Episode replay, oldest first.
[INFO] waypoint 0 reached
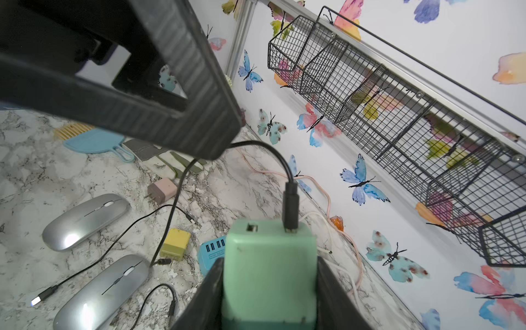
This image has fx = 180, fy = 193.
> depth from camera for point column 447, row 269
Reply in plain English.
Its depth is about 17.4 inches.
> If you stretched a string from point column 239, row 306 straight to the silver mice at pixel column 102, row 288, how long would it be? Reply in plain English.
Estimated: 12.3 inches.
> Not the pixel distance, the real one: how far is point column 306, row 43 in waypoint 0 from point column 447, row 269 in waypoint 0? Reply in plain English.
It's about 25.2 inches.
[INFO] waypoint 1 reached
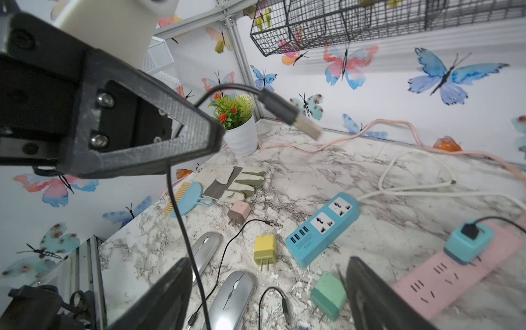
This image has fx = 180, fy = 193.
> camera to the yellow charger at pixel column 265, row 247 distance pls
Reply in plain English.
Around 13.9 inches.
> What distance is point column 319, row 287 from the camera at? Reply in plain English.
It's roughly 11.1 inches from the lens.
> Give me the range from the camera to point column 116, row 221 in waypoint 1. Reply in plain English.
Approximately 24.0 inches.
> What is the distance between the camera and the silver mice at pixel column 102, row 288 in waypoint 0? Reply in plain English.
10.4 inches or so.
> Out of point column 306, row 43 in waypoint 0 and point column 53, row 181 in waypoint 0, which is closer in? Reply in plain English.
Point column 53, row 181 in waypoint 0, by the look of it.
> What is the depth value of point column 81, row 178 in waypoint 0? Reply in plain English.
The depth is 14.5 inches.
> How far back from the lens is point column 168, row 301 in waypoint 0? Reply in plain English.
The camera is 11.9 inches from point column 168, row 301 in waypoint 0.
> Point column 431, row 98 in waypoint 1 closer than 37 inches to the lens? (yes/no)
Yes.
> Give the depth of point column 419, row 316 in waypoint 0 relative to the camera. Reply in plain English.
About 19.7 inches.
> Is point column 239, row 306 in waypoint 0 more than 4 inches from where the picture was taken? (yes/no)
No.
